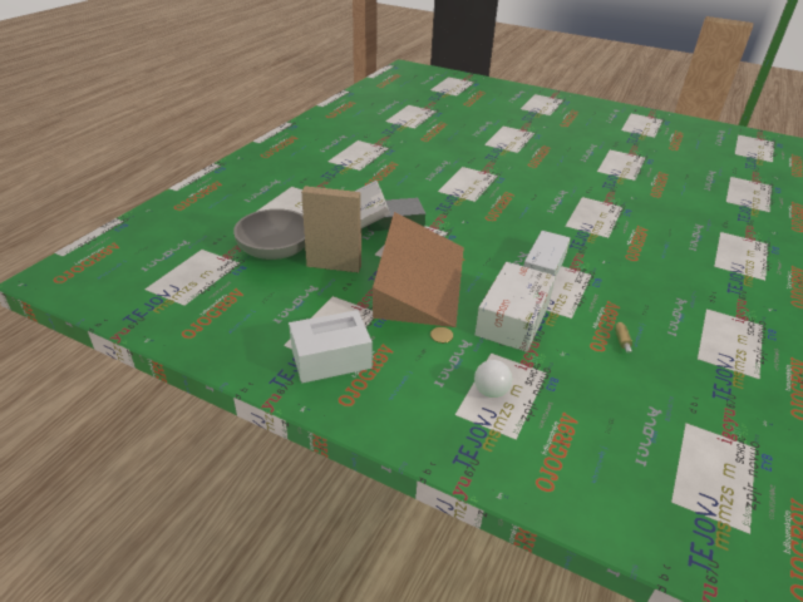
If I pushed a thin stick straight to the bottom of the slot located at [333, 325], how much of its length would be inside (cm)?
roughly 0.6 cm

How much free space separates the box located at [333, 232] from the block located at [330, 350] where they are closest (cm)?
roughly 11.2 cm

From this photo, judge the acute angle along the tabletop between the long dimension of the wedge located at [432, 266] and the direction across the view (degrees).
roughly 82°

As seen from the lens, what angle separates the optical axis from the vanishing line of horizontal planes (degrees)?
roughly 38°

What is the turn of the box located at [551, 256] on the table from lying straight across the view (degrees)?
roughly 65°

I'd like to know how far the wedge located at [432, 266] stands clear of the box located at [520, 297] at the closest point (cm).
roughly 2.3 cm

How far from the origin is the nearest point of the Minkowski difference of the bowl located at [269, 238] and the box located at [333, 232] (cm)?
roughly 0.6 cm

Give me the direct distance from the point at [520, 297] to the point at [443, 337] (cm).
roughly 8.9 cm

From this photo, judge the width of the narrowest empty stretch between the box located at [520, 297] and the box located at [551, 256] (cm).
roughly 2.9 cm

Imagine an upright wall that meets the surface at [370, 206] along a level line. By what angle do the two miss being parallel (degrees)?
roughly 65°

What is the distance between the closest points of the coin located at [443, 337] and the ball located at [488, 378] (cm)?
roughly 6.1 cm

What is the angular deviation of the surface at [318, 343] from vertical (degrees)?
roughly 90°

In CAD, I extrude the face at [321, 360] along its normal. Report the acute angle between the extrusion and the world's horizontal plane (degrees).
roughly 0°

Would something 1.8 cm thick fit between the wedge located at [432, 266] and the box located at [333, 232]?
yep

